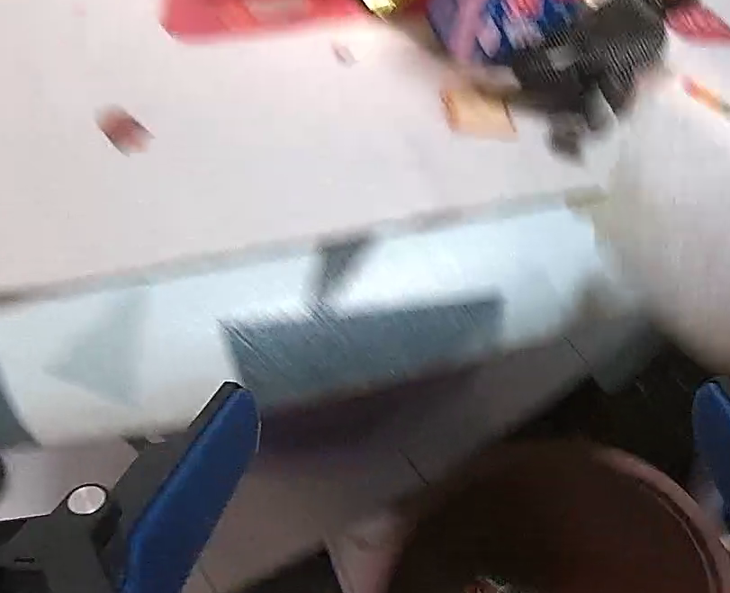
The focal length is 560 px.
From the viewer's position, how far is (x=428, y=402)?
69.8 cm

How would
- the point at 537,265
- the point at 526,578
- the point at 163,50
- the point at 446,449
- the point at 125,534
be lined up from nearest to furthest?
the point at 125,534 < the point at 537,265 < the point at 163,50 < the point at 526,578 < the point at 446,449

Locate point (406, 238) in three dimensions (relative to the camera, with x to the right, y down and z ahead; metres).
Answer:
(0.018, -0.025, 0.237)

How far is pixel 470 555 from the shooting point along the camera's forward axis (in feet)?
1.492

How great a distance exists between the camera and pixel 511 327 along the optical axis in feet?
0.739

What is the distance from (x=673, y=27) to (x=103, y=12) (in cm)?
45.3

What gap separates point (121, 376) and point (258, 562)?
0.485 m

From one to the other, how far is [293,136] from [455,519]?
0.297 m

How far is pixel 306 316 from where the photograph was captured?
0.217 meters

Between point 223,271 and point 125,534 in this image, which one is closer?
point 125,534

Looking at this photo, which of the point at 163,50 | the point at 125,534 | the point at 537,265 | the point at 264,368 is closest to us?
the point at 125,534

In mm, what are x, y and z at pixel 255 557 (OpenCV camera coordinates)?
(-140, 308, 598)

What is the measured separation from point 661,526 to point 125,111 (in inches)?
17.73

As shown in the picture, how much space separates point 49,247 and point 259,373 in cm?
11.6

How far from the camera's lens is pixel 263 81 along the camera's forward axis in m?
0.291

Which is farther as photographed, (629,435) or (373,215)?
(629,435)

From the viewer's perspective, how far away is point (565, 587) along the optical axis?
1.528ft

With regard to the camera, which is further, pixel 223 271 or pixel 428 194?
pixel 428 194

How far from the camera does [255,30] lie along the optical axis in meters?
0.320

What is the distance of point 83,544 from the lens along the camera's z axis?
68 millimetres

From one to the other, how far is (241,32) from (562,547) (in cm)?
48.6

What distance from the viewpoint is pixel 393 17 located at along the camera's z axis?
336 mm

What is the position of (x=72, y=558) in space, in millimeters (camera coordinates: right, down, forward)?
(-43, 38, 65)
